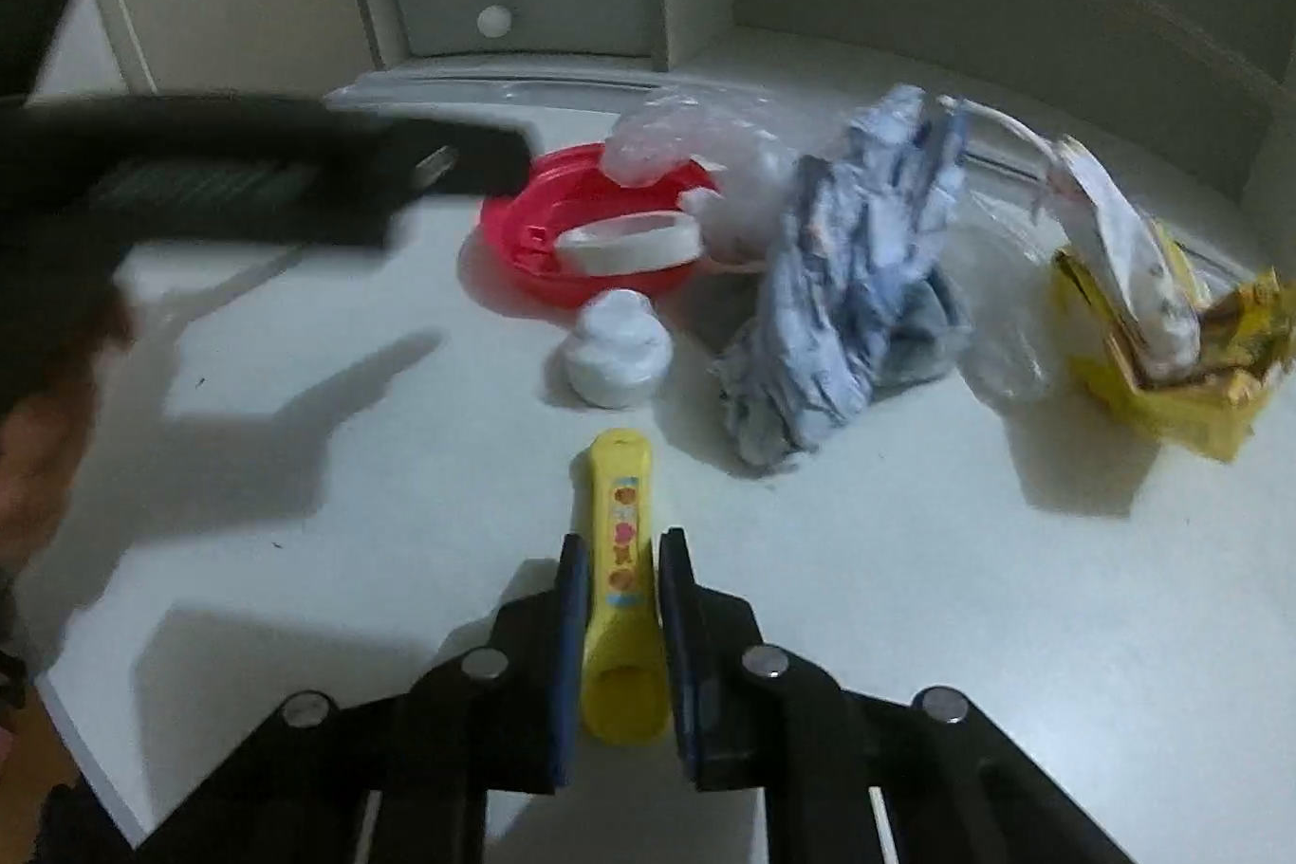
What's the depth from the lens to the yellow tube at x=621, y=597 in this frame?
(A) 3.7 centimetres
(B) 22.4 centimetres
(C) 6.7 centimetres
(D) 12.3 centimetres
D
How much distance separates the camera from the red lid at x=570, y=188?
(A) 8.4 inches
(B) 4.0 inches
A
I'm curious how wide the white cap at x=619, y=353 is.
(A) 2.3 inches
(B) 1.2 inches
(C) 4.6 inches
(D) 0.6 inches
B
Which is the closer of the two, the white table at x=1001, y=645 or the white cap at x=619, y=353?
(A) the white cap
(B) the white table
B
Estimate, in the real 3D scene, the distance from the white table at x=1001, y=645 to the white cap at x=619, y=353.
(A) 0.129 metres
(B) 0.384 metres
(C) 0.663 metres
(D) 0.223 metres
A
